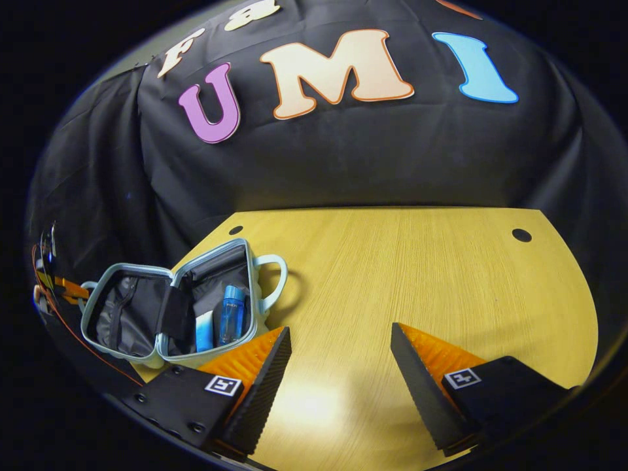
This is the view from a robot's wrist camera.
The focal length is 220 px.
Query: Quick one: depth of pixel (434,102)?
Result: 357 mm or so.
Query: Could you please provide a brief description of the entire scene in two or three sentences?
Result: A light wooden table stands before a black cloth backdrop decorated with large colourful letters. An open, pale blue case with a dark lining rests on the left side of the table and holds some blue items. The two jaws of a gripper, with orange and black parts, extend into the foreground.
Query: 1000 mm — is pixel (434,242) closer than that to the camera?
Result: yes
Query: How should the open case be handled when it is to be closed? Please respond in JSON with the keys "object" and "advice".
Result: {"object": "open case", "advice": "Ensure that the contents lie fully inside, then fold the lid over gently without trapping anything along the rim."}
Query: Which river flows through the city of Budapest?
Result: The Danube
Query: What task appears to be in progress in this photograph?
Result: Packing or unpacking a small case
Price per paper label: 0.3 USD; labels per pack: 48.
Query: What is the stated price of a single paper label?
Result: 0.3 USD
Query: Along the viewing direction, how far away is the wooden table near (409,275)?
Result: That's 383 mm.
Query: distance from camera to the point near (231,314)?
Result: Depth: 360 mm.
